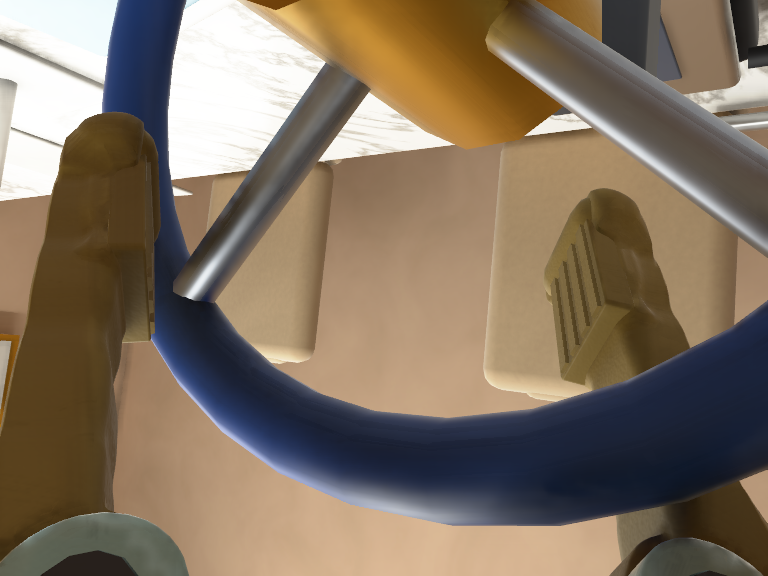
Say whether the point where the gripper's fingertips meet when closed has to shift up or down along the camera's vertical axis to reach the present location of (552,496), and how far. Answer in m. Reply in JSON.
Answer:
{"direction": "down", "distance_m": 0.044}

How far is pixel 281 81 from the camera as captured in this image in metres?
0.66

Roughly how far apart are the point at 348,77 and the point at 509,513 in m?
0.08

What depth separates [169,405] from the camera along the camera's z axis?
2.87m

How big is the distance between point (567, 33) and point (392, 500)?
0.07 meters

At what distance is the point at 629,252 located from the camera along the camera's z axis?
12.2cm

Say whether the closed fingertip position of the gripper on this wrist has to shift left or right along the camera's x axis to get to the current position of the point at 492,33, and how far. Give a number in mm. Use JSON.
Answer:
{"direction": "right", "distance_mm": 20}

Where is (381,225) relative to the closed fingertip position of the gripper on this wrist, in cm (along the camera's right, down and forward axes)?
(-0.6, -22.5, 216.8)

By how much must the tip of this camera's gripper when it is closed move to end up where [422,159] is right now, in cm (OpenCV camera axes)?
(14.8, -46.7, 210.2)

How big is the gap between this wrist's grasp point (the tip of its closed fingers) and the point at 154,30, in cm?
7.6

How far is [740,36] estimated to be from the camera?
0.42 meters

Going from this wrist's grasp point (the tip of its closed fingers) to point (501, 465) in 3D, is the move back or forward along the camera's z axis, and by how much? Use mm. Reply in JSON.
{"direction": "back", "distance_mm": 55}

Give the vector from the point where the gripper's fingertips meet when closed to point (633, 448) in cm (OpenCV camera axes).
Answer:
(3.3, 3.6, -6.4)

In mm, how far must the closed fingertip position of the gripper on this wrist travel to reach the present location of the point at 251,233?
28

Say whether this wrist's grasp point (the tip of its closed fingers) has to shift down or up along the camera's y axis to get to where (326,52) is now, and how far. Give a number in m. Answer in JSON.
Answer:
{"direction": "up", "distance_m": 0.021}

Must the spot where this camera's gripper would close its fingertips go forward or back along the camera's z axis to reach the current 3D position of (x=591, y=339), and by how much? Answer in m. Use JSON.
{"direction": "back", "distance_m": 0.023}

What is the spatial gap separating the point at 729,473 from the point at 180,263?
11.2 centimetres

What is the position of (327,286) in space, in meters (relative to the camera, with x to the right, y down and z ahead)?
(-0.230, -0.006, 2.414)

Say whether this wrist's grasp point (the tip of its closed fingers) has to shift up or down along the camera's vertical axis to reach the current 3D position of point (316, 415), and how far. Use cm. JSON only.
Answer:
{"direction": "down", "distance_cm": 3.9}

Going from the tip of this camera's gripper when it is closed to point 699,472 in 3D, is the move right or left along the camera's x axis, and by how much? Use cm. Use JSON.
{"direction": "right", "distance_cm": 3.9}
